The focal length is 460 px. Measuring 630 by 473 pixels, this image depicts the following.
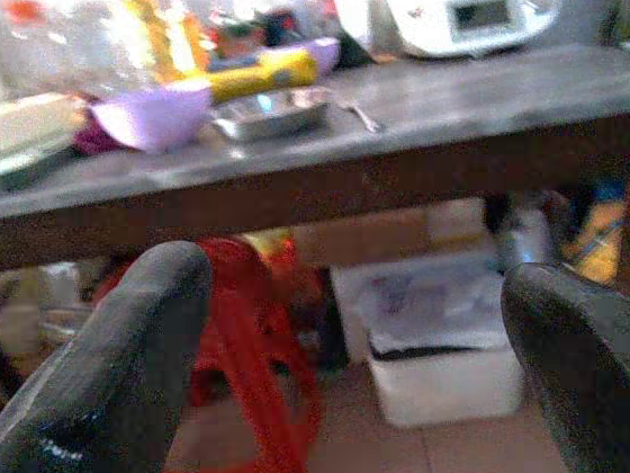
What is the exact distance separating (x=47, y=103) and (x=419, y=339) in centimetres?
71.1

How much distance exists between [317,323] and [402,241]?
286 mm

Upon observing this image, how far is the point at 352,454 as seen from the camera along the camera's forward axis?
3.017 feet

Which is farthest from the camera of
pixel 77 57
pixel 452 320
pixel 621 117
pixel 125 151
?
pixel 77 57

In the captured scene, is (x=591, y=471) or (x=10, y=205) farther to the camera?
(x=10, y=205)

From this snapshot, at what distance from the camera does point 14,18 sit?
0.966 meters

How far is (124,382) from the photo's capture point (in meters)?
0.061

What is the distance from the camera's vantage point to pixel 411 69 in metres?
0.772

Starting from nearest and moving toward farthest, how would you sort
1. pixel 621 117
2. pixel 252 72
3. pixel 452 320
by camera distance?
pixel 621 117, pixel 252 72, pixel 452 320

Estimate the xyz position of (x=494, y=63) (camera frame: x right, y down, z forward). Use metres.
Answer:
(0.271, -0.261, 0.679)

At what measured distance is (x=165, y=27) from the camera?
0.958 m

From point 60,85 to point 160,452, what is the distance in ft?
3.736

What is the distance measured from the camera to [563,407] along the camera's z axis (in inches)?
3.07

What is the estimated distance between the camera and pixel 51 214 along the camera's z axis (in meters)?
0.489

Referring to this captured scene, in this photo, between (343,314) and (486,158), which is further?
(343,314)

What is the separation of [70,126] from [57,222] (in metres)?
0.280

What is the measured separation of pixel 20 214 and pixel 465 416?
0.863m

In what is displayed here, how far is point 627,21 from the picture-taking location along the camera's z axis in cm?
86.2

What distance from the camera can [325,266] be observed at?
1034 mm

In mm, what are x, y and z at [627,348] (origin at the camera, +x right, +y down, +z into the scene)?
(46, 16, 64)

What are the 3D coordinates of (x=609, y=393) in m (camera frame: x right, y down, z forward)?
(0.044, 0.023, 0.065)

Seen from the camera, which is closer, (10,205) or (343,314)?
(10,205)

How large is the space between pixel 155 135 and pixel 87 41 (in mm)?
635
